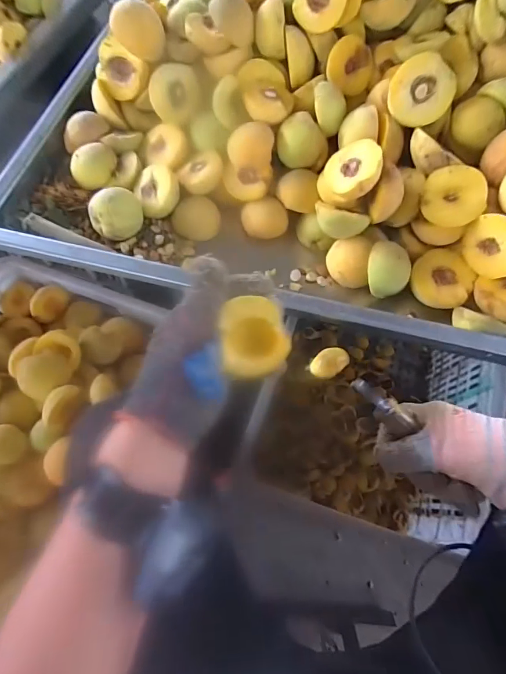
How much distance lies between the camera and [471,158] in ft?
1.546

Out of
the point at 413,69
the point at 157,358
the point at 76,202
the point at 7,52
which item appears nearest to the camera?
the point at 157,358

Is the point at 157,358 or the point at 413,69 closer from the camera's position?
the point at 157,358

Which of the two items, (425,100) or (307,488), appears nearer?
(425,100)

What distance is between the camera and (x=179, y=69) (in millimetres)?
498

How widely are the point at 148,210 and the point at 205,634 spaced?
0.469 metres

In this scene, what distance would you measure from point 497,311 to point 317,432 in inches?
15.45

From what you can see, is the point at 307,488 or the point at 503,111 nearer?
the point at 503,111

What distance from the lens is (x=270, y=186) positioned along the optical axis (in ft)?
1.632

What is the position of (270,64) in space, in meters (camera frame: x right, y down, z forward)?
(0.024, -0.370, 0.514)

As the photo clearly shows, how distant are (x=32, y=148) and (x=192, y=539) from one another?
1.694 ft

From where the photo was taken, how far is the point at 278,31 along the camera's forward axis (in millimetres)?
494

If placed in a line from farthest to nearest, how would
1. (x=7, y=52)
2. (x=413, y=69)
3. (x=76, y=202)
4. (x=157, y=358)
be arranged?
1. (x=7, y=52)
2. (x=76, y=202)
3. (x=413, y=69)
4. (x=157, y=358)

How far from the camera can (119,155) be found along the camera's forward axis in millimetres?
532

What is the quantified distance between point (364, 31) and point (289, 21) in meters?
0.110

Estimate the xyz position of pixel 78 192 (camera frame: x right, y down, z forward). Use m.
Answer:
(-0.239, -0.198, 0.518)

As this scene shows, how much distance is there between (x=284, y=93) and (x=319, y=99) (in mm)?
63

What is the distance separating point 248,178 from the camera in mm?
494

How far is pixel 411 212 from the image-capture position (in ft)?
1.524

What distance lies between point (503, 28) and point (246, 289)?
46.4 centimetres

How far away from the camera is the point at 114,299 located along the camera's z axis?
2.171 feet

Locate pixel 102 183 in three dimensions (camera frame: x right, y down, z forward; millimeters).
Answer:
(-208, -212, 523)

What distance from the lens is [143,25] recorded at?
483mm
